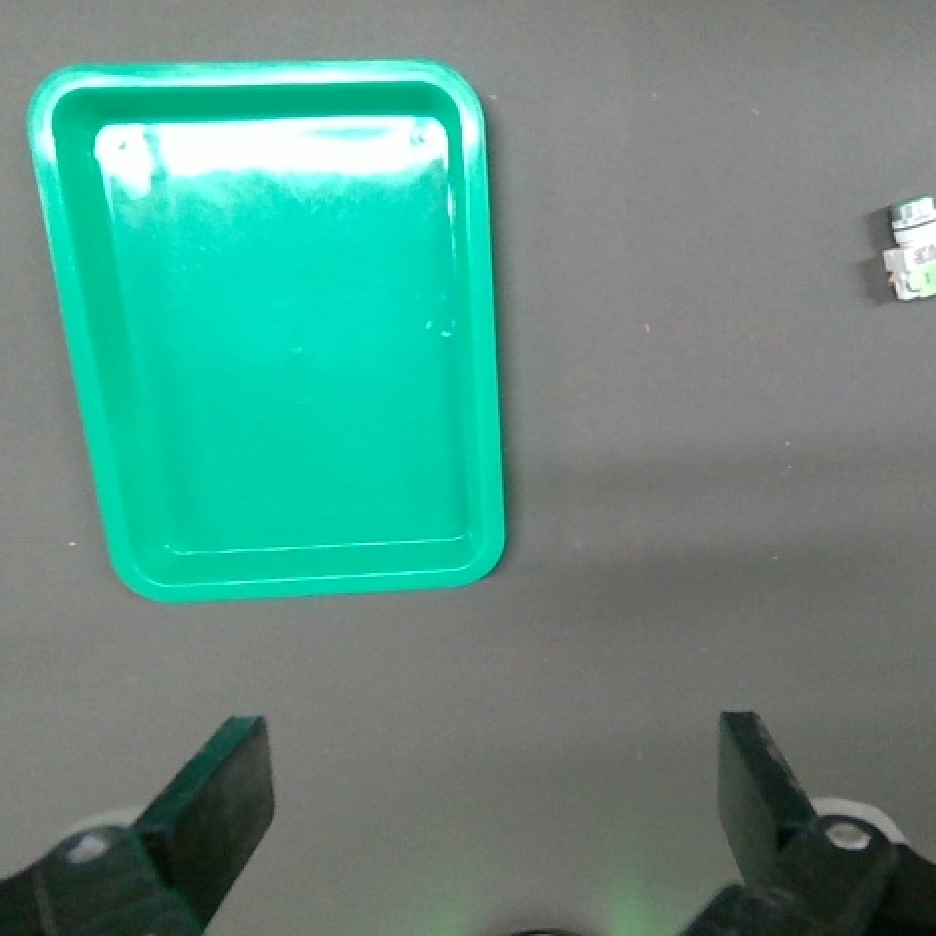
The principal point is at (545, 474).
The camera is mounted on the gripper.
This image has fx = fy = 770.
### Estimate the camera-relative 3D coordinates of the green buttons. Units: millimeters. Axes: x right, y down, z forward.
[252, -148, 510]

